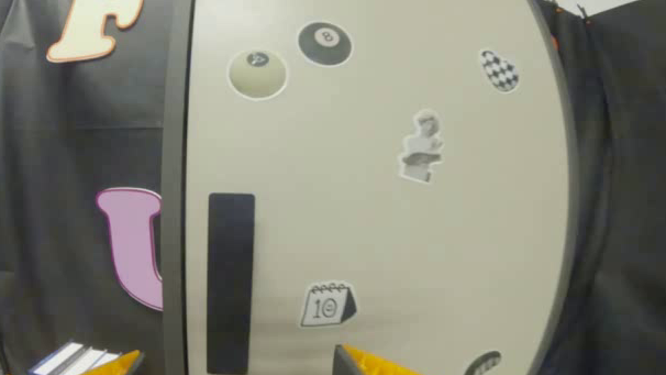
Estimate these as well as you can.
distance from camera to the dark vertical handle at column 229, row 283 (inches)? 9.1 in
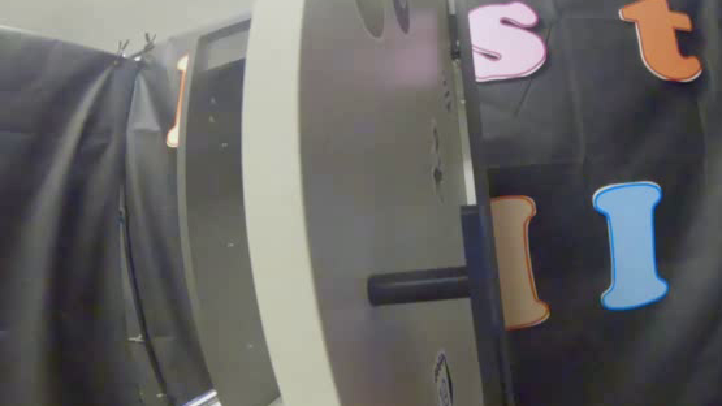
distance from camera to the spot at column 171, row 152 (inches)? 43.3 in
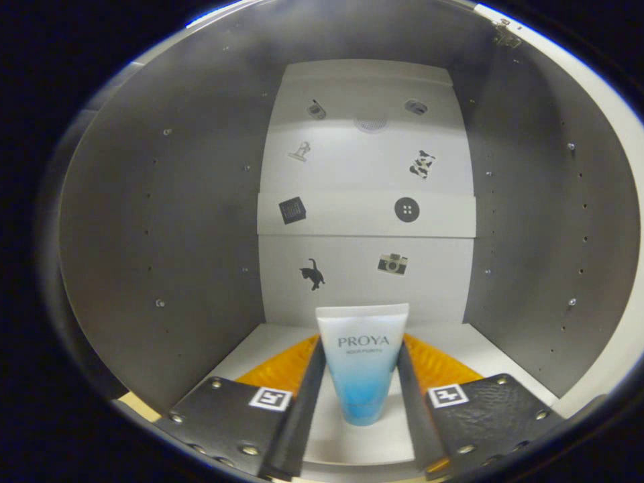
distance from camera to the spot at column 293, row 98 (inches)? 13.1 in
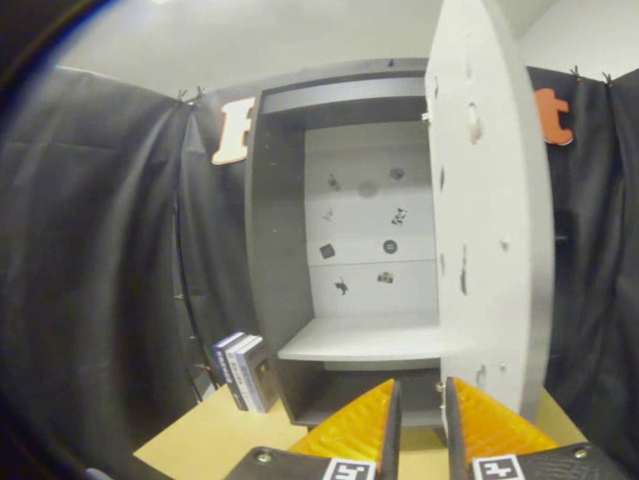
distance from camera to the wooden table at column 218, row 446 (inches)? 23.8 in
